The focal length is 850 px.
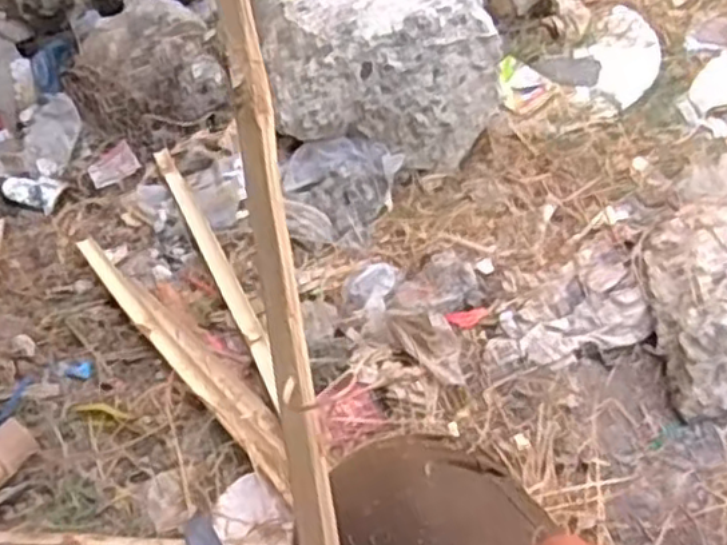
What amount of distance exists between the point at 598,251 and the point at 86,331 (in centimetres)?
66.2

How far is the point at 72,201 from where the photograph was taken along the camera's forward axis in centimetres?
122.8

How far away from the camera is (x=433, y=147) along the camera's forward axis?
118.9cm

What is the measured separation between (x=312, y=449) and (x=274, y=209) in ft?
0.315

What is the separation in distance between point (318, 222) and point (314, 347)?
206 mm

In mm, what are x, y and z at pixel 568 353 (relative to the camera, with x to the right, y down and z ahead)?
(243, 96, 1023)

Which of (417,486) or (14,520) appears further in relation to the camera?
(14,520)

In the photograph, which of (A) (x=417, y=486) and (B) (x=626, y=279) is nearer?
(A) (x=417, y=486)

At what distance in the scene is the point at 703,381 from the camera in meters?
0.936

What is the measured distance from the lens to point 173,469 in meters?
0.926

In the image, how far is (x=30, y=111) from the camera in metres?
1.347

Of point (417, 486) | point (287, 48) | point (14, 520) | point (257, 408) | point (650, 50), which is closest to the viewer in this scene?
point (417, 486)

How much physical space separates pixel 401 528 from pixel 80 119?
1.061 m

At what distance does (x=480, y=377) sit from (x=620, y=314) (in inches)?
7.42

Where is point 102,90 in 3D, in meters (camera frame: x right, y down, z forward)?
(-0.396, -0.276, 1.272)

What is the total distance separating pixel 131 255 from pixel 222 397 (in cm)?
28.9

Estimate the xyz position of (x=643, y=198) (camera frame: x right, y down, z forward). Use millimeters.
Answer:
(383, -102, 1187)

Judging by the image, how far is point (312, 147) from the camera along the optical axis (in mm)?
1212

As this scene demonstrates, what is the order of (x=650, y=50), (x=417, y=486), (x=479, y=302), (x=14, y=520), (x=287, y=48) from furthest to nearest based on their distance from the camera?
(x=650, y=50)
(x=287, y=48)
(x=479, y=302)
(x=14, y=520)
(x=417, y=486)

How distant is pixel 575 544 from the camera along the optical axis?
32.5 cm

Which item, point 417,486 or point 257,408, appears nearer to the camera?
point 417,486

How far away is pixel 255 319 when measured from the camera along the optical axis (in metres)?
1.049

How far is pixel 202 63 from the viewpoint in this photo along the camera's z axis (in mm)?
1256
